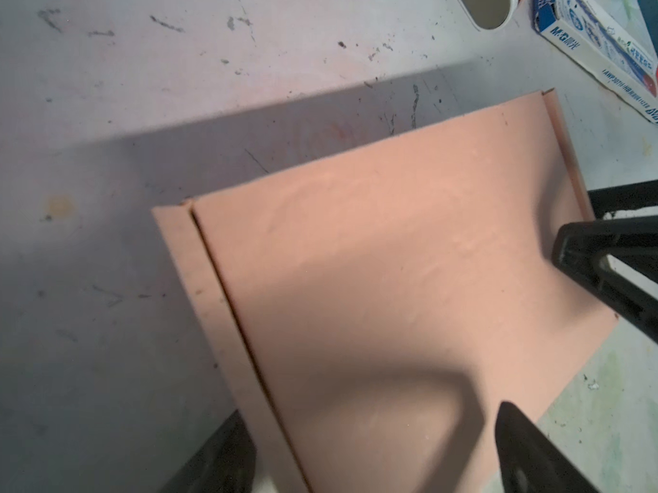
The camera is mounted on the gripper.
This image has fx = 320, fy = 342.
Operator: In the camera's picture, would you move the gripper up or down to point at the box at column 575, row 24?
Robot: Up in the wrist-cam view.
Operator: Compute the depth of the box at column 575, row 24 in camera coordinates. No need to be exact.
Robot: 241 millimeters.
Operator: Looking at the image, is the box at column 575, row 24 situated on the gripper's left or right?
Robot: My answer: right.
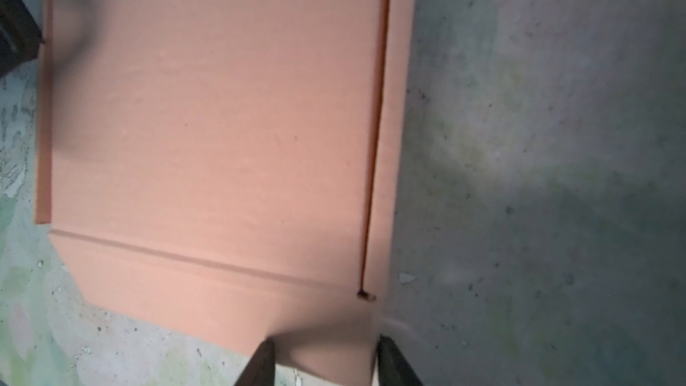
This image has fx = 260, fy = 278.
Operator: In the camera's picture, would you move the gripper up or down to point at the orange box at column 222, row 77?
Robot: Up in the wrist-cam view.
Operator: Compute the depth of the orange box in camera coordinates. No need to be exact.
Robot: 84 millimeters.
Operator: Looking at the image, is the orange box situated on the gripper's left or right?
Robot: My answer: left.
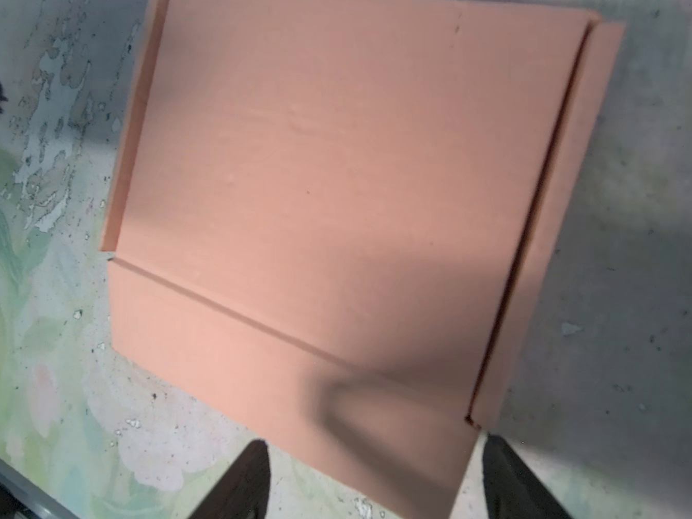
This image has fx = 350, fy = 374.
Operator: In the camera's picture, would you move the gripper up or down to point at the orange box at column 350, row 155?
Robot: Up in the wrist-cam view.
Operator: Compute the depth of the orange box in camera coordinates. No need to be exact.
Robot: 104 millimeters.
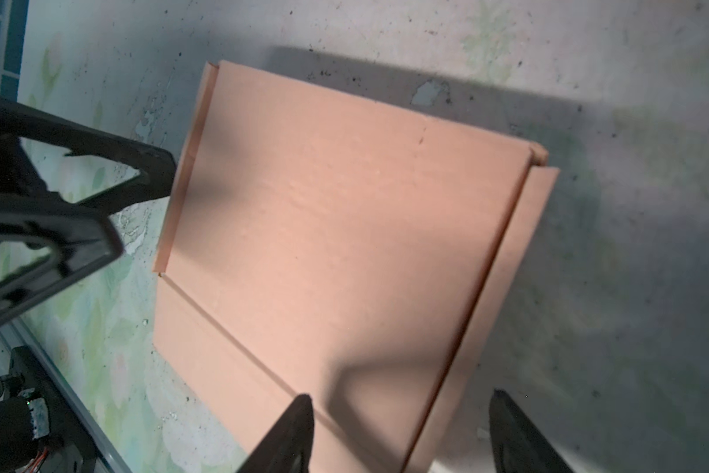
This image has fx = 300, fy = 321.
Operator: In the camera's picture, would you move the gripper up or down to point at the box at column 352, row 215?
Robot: Up in the wrist-cam view.
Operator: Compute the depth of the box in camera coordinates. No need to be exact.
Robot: 100 millimeters.
